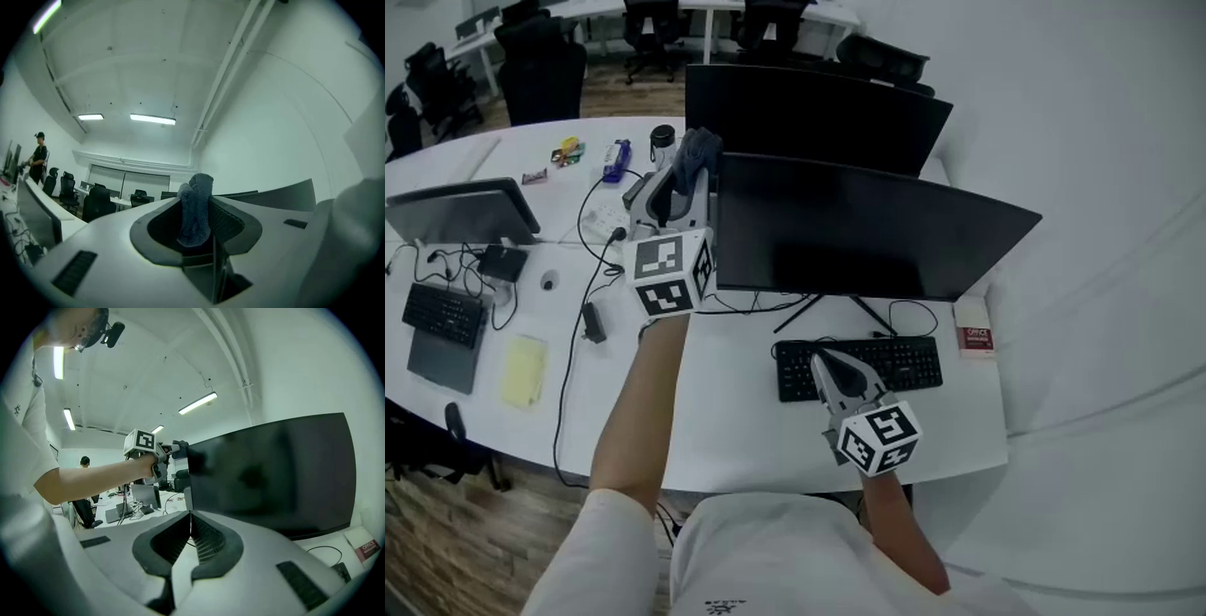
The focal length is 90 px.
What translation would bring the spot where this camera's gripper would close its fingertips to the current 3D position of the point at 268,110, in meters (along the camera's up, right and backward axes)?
(0.564, 0.881, -0.720)

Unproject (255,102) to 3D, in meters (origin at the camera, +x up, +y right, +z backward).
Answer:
(0.715, 0.879, -1.042)

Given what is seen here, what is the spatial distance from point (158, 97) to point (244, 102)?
2.017 metres

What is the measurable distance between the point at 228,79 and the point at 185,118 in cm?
172.0

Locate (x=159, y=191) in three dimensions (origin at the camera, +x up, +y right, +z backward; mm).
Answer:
(-1307, -1170, -2879)

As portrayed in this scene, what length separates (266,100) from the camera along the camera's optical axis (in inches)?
33.57

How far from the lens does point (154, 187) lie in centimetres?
289.7

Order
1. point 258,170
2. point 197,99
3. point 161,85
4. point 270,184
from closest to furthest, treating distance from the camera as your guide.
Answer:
point 270,184
point 258,170
point 161,85
point 197,99

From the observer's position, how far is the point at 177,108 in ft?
7.819

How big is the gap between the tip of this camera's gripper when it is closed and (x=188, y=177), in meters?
3.164

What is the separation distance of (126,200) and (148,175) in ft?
3.736

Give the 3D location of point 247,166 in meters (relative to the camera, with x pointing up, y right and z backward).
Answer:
(-0.175, 0.754, -1.133)

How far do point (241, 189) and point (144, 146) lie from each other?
3062mm

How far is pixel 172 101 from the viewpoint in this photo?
218.6cm

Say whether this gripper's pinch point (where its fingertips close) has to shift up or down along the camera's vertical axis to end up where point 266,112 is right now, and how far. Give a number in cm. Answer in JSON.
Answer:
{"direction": "up", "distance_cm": 55.2}

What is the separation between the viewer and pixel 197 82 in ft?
5.649

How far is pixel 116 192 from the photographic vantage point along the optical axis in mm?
2344

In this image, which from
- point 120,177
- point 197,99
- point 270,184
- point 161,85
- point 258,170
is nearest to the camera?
point 270,184

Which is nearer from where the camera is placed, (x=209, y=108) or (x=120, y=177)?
(x=209, y=108)

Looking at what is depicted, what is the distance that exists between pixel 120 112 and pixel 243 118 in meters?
3.361

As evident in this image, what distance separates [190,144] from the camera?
10.070 feet

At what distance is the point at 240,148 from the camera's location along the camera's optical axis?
1.326m

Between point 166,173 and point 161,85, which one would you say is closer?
point 161,85

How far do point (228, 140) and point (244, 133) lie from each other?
1.503 feet

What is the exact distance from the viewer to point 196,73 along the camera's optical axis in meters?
1.548

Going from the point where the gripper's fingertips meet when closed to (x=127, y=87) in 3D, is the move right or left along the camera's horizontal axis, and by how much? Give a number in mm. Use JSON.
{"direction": "left", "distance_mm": 1639}

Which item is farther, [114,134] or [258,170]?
[114,134]
